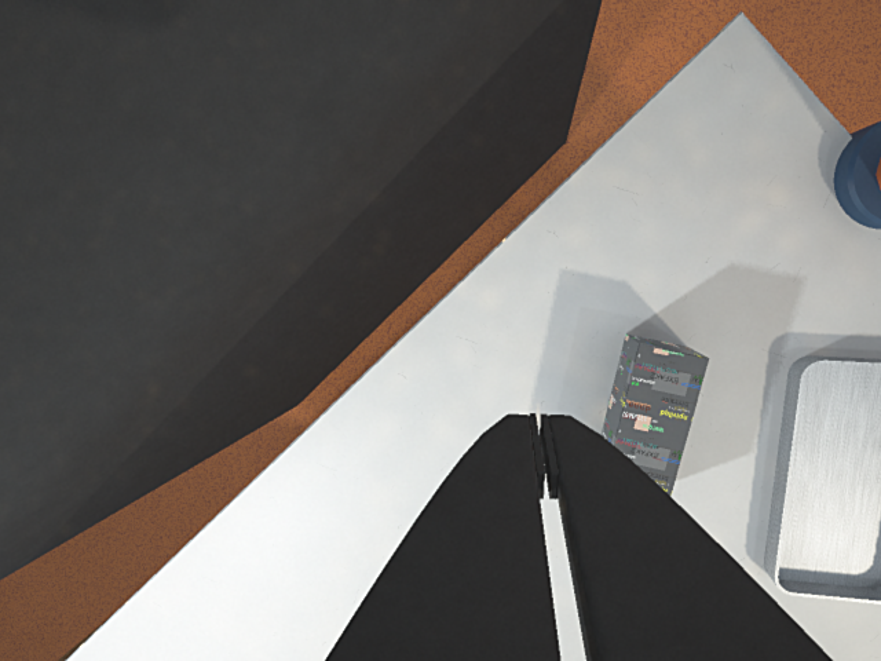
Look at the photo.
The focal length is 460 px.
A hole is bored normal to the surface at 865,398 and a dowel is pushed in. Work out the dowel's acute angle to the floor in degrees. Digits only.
90
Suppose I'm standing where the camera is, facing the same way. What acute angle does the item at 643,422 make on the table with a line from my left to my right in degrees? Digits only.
80
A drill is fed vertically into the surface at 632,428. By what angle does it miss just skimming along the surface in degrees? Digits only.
90
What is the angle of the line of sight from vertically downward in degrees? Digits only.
14
